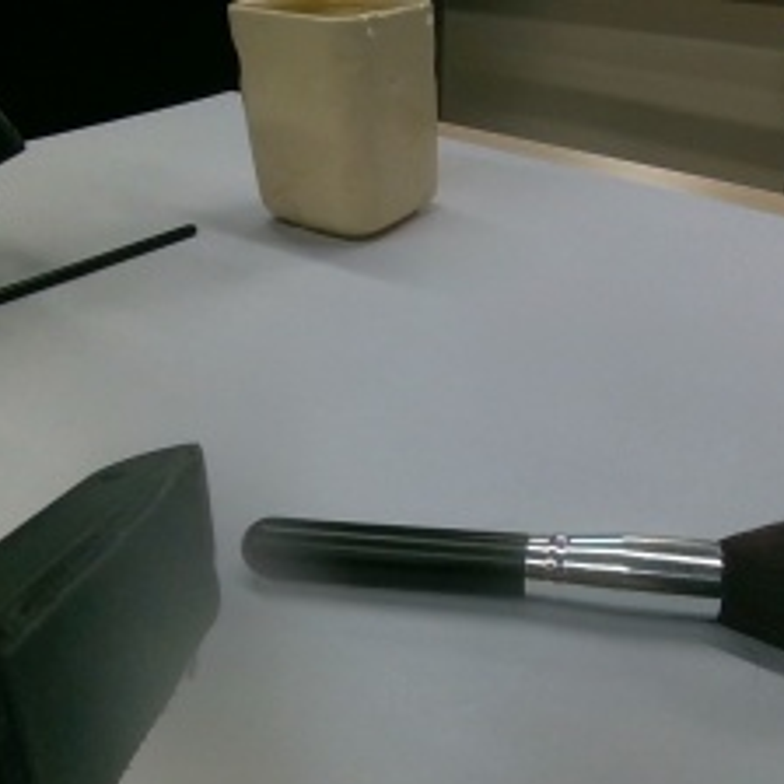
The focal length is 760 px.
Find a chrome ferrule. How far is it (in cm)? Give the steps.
Position in the image: (652, 565)
Edges: (526, 555), (718, 569)
Apparent size = √((718 - 526)² + (569 - 555)²) = 193 px
Real size ≈ 5.0 cm
Distance from the camera = focal length · real size / apparent size = 760 · 5.0 / 193 = 19.7 cm
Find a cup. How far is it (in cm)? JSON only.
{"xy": [334, 54], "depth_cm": 34.7}
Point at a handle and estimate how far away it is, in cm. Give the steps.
Position in the image: (295, 551)
Edges: (243, 546), (522, 565)
Apparent size = √((522 - 243)² + (565 - 546)²) = 280 px
Real size ≈ 7.7 cm
Distance from the camera = focal length · real size / apparent size = 760 · 7.7 / 280 = 20.9 cm
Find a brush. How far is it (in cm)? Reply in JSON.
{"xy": [782, 568], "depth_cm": 18.8}
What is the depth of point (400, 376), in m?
0.30
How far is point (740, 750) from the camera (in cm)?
17.2
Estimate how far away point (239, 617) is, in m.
0.20
